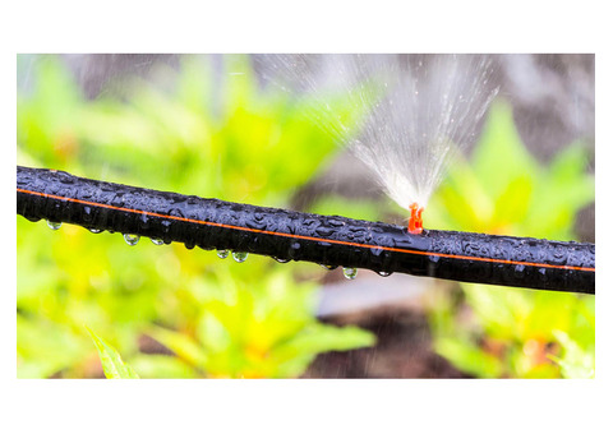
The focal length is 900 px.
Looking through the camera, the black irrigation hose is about 27.9 cm away.
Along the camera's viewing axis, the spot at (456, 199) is 35.6 cm out.
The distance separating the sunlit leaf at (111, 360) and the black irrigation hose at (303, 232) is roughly 10.3 cm.
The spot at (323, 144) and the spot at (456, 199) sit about 5.7 cm from each other.
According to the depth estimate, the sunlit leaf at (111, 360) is 33.5 cm from the camera.
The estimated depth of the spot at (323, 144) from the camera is 35.1 cm.
